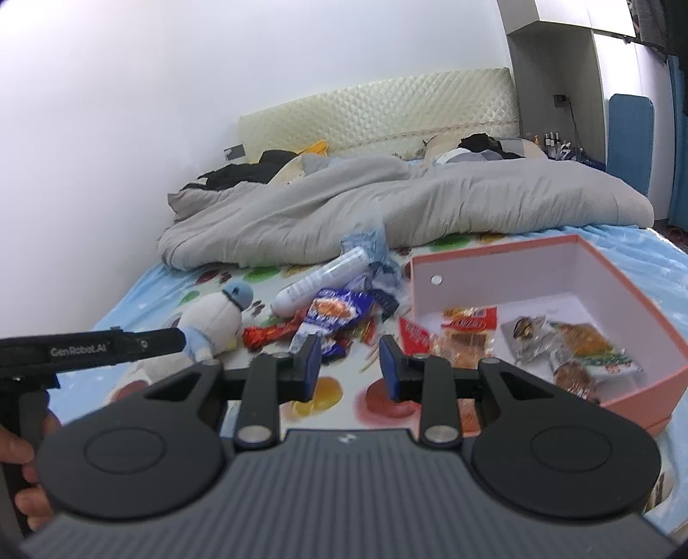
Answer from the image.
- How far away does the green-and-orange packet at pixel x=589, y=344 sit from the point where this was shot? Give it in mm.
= 318
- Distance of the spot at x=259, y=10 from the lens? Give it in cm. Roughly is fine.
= 163
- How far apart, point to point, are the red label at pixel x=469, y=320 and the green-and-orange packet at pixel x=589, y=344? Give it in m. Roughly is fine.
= 0.22
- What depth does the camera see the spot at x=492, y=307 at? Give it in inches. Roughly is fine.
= 20
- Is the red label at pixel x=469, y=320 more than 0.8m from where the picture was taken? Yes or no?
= No.
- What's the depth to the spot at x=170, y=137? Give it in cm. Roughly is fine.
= 186
